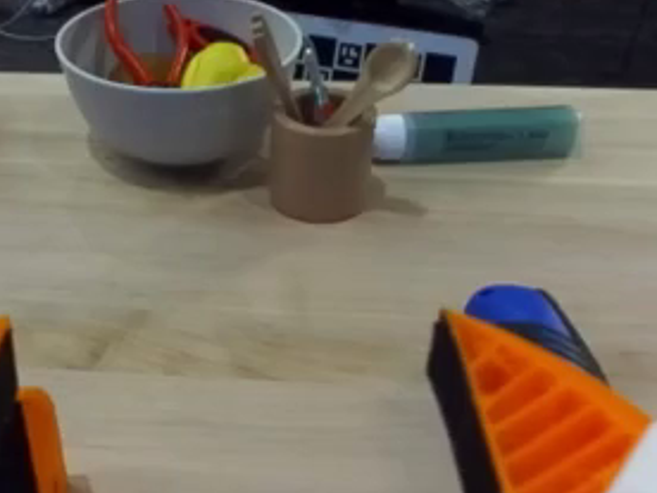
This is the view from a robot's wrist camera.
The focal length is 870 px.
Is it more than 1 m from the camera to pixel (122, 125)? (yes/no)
No.

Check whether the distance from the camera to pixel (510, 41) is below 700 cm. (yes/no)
Yes.

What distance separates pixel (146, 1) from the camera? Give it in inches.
22.8 in.

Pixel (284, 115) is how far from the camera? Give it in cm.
49.0 cm.

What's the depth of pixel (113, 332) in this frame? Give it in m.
0.418 m.

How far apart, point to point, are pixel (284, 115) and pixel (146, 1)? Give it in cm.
16.0 cm.

